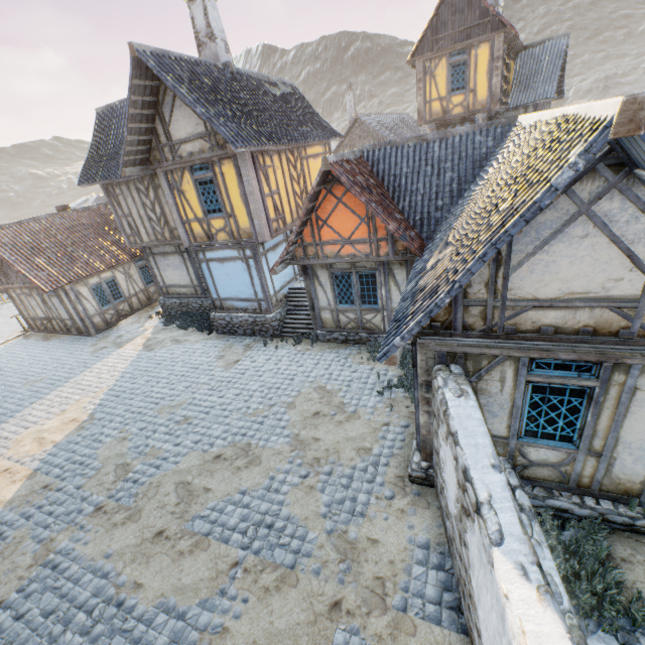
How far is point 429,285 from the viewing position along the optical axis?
5305mm

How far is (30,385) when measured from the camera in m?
13.6

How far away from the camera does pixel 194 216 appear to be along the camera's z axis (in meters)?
12.5

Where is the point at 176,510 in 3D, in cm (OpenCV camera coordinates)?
(-328, 424, 727)

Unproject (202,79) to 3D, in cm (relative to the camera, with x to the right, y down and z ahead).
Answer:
(-399, -805, 1067)

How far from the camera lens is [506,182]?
500 centimetres

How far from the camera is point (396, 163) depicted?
1024cm

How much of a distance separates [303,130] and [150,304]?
13.6 metres

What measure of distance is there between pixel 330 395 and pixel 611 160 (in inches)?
314

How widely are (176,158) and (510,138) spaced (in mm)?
10538

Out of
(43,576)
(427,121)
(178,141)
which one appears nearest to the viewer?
(43,576)

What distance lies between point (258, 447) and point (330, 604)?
3.89 metres

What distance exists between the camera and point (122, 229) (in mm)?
15477

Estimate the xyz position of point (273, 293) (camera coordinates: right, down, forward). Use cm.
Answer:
(-204, -120, 1343)

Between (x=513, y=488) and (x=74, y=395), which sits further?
(x=74, y=395)

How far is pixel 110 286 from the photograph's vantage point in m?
17.8

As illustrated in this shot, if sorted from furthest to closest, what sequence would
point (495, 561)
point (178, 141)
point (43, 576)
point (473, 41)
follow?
1. point (473, 41)
2. point (178, 141)
3. point (43, 576)
4. point (495, 561)

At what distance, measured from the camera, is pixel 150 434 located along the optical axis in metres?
9.62

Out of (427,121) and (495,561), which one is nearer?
(495,561)

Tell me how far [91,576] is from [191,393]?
5.43m

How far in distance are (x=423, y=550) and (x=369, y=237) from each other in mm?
7600

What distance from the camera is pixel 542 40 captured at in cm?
1859

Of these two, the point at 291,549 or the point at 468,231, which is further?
the point at 291,549
